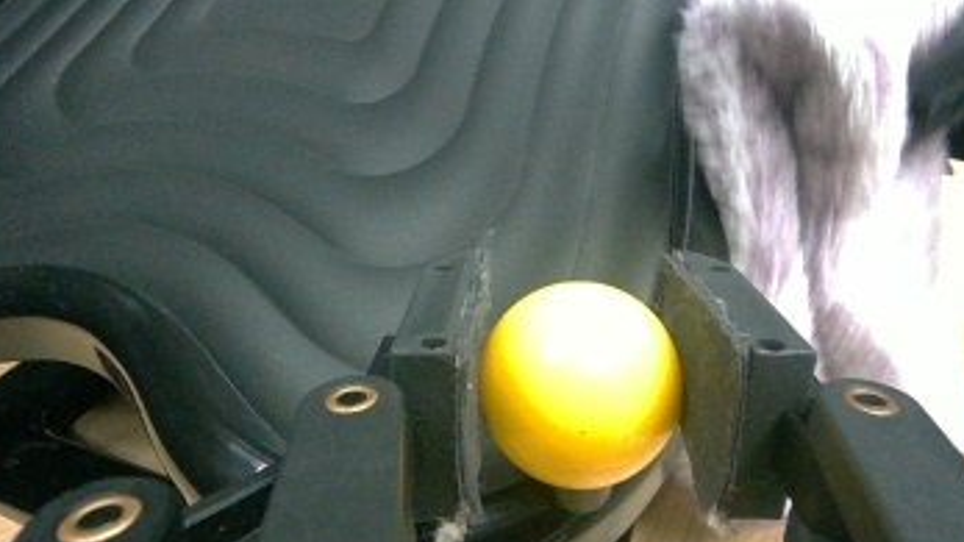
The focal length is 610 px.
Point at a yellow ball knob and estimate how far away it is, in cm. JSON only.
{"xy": [582, 384], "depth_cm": 8.3}
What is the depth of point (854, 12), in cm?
12.4
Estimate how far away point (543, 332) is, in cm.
8.8
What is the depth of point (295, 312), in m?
0.14
